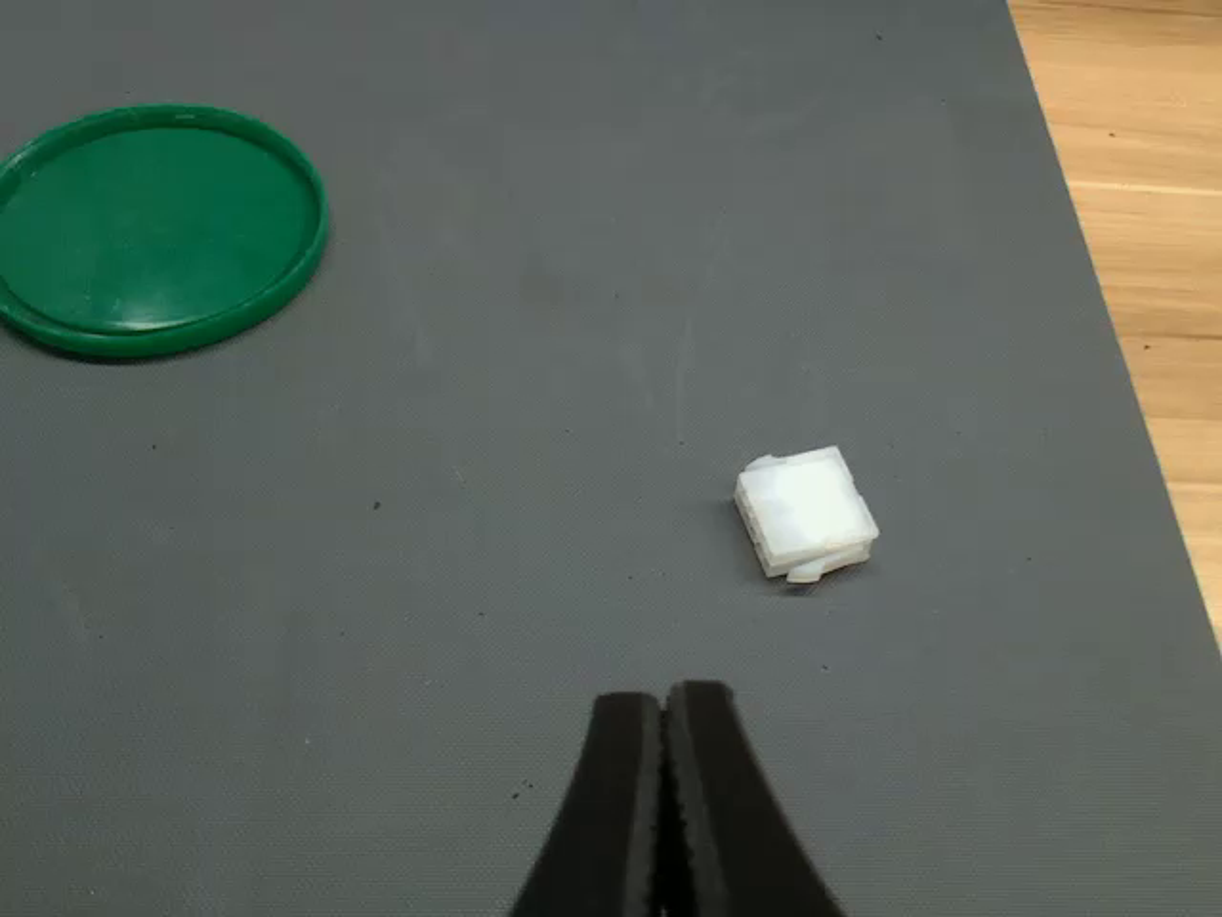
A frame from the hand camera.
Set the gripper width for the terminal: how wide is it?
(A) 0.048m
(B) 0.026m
(B)
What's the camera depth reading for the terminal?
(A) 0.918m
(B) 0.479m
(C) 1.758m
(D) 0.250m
(D)
